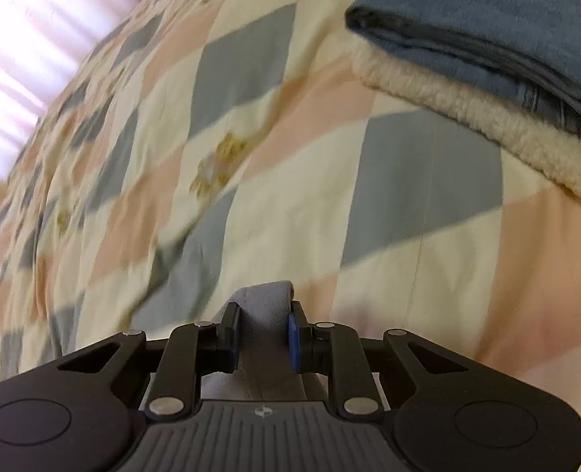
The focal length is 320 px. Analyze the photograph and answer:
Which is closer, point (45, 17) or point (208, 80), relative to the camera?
point (208, 80)

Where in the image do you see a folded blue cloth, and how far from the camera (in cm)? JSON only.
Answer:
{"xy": [496, 21], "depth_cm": 15.0}

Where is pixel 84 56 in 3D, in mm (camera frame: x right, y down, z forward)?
(-1018, -904, 1224)

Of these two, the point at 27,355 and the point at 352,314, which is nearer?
the point at 352,314

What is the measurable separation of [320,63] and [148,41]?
1.843ft

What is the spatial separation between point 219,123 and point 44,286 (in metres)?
0.421

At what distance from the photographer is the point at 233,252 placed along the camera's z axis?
301 mm

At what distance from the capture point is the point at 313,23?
34.8cm

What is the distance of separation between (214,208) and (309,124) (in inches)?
5.08

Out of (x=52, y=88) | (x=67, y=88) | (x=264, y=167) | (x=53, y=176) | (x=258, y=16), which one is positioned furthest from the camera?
(x=52, y=88)

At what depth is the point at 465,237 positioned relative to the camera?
214 mm

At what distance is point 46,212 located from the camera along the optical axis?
0.524 m

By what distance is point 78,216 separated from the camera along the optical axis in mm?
471

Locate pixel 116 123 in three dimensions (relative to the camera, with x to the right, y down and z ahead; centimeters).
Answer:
(-30.0, -19.6, 48.9)

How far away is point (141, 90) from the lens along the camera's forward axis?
0.436 m

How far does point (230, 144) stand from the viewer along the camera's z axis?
35.2 cm

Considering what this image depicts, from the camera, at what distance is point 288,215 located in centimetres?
28.3

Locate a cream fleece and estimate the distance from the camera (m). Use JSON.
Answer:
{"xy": [531, 149], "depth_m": 0.193}

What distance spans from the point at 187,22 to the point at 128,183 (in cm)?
27.7
